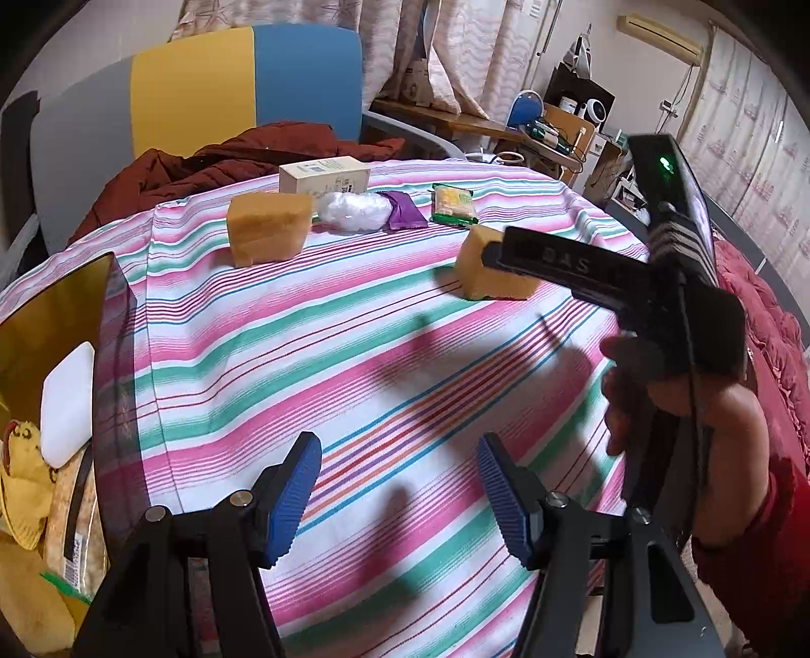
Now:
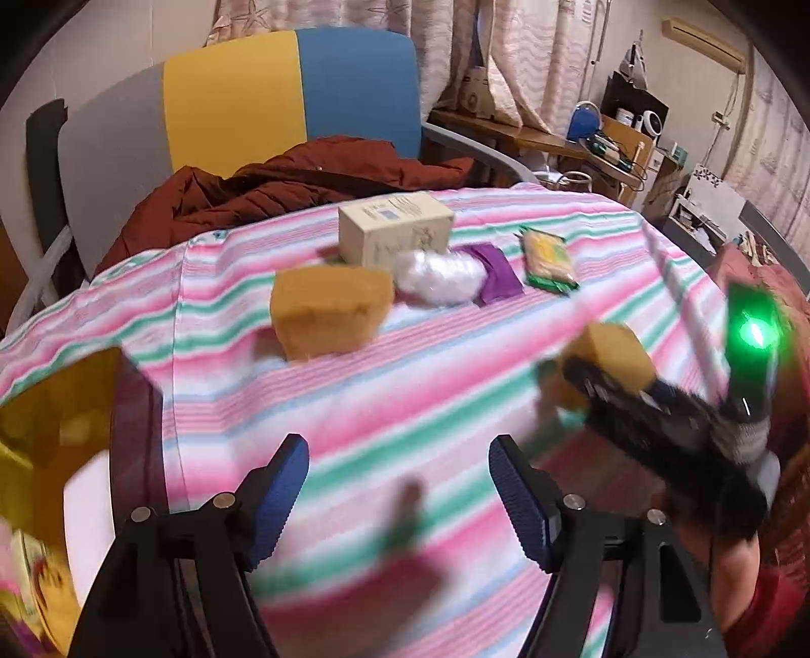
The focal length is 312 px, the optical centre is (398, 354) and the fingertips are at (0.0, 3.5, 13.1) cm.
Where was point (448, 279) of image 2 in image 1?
[360, 210]
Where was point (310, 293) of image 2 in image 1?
[254, 208]
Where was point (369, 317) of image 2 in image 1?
[296, 227]
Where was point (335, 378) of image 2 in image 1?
[270, 274]
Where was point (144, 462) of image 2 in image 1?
[116, 348]
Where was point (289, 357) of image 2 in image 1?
[237, 263]
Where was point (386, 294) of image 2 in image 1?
[307, 209]
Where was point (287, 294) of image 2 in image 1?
[240, 207]
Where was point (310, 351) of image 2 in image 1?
[253, 255]
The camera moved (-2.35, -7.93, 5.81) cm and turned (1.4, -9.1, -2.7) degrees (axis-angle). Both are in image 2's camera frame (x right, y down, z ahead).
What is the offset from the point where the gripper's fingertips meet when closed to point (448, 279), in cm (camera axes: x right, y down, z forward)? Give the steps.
In image 1: (360, 210)
Lens distortion: too large to triangulate
Estimated depth ≈ 23.1 cm
Right of the camera ≈ 3.9 cm
Down from the camera ≈ -5.7 cm
From the fingertips = (right, down, depth) - fingertips = (3.9, -5.7, 23.1) - (0.0, 3.5, 13.1) = (3.9, -9.2, 10.0) cm
Between the fingers? no
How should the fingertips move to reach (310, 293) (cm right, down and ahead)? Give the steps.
In image 1: (254, 208)
Lens distortion: too large to triangulate
Estimated depth ≈ 16.5 cm
Right of the camera ≈ -4.9 cm
Down from the camera ≈ -3.3 cm
From the fingertips = (right, down, depth) - fingertips = (-4.9, -3.3, 16.5) - (0.0, 3.5, 13.1) = (-4.9, -6.8, 3.4) cm
Between the fingers? no
